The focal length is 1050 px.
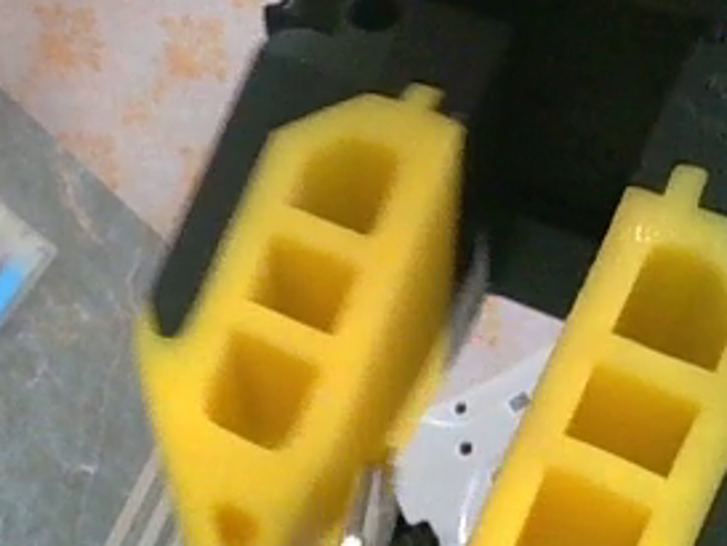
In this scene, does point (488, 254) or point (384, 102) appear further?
point (488, 254)

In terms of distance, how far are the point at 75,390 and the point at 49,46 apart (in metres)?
0.293

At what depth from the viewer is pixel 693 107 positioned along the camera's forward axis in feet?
0.370

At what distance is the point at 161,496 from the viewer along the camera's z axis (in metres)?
0.572

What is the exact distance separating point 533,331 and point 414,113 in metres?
0.679

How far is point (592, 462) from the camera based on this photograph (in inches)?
4.01

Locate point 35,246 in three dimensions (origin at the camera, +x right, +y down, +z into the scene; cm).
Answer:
(-18.7, -1.5, 59.3)

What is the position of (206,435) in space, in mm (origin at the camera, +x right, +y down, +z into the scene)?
(-17, 17, 110)

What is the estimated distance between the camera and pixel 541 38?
12.7 centimetres

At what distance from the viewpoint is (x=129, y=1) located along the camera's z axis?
0.724m

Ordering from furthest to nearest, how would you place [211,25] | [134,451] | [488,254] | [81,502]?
[211,25] > [134,451] > [81,502] > [488,254]

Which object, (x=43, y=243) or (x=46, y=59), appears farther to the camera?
(x=46, y=59)

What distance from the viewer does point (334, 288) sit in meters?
0.116

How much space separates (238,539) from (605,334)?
4.3 cm

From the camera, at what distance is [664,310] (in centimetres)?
11.2

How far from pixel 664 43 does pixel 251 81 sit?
4.8 cm

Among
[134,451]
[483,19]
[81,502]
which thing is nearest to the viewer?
[483,19]

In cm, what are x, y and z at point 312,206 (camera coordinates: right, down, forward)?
(-0.6, -0.8, 12.0)

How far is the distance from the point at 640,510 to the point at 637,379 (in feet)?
0.041

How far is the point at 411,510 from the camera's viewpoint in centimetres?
44.3

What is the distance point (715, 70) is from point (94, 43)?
68.1cm

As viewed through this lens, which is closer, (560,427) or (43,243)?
(560,427)

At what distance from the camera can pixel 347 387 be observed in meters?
0.109
